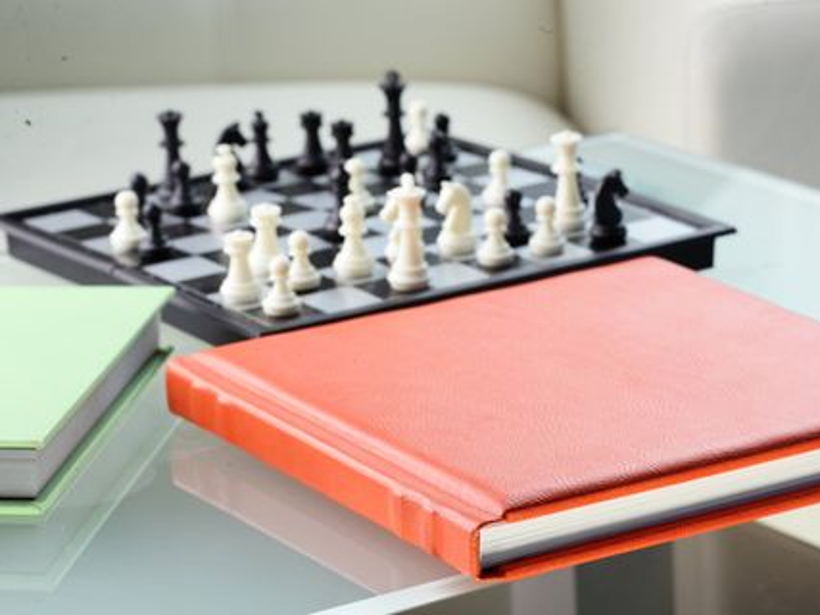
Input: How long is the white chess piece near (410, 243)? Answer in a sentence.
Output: It measures roughly 0.2 feet.
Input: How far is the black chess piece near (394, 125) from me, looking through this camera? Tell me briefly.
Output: Around 6.1 feet.
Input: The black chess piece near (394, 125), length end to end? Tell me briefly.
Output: Probably 0.2 feet.
